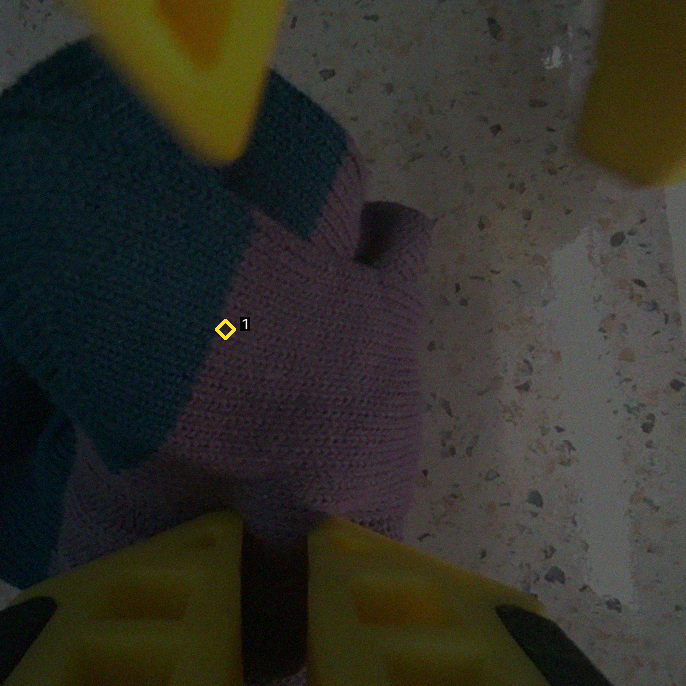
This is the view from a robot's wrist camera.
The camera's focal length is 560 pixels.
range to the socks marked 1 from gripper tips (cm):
4.2
